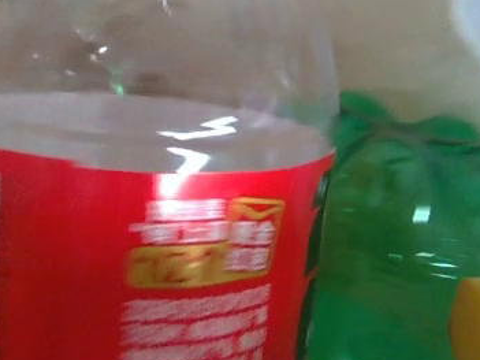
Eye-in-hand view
Would nudging the green bottle at (408, 242) leftward in the camera's view give it more room from the red-labelled bottle at (121, 188)? Return JSON.
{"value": "no"}

To tow the green bottle at (408, 242) over to the red-labelled bottle at (121, 188), which way should the robot drag it, left or right? Return JSON.
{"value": "left"}

Sorting items by how far they are from the camera, farthest first, does the red-labelled bottle at (121, 188) come after the green bottle at (408, 242)? Return JSON.
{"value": "yes"}

